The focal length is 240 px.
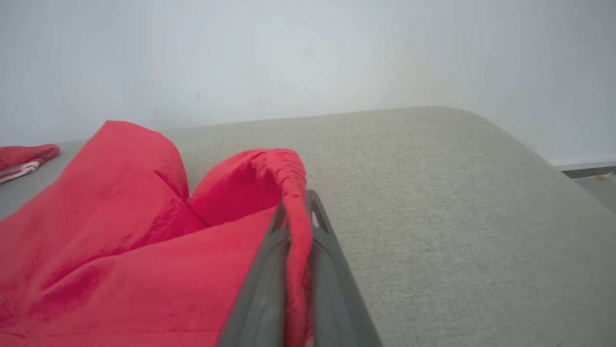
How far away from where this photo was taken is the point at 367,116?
13.79 inches

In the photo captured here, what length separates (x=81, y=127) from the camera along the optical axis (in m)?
0.510

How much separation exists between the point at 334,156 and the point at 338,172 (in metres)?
0.030

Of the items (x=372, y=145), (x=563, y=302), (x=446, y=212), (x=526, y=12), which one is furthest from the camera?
(x=526, y=12)

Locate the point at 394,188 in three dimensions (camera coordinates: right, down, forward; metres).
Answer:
(0.078, -0.003, 0.215)

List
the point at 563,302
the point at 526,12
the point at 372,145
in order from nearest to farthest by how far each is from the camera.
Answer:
the point at 563,302 → the point at 372,145 → the point at 526,12

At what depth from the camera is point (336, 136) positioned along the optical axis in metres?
0.300

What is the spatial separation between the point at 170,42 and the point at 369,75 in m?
0.383

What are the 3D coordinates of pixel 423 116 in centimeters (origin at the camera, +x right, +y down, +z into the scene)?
(16.7, -11.2, 34.5)

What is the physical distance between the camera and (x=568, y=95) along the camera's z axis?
1.647 feet

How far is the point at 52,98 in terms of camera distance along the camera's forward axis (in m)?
0.464

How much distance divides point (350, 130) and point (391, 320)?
23.4 centimetres

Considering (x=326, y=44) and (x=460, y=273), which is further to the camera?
(x=326, y=44)

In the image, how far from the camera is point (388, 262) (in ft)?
0.532

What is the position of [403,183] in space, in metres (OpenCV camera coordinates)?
(0.087, -0.008, 0.220)

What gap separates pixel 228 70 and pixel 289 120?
21.3 cm

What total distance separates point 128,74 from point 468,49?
66.8 centimetres

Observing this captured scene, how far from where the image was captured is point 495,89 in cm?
49.5

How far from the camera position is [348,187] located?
0.717 ft

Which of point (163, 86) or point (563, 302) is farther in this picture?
point (163, 86)

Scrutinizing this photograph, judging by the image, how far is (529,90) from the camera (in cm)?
49.5

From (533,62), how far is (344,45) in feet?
1.296

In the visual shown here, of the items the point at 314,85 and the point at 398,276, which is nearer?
the point at 398,276
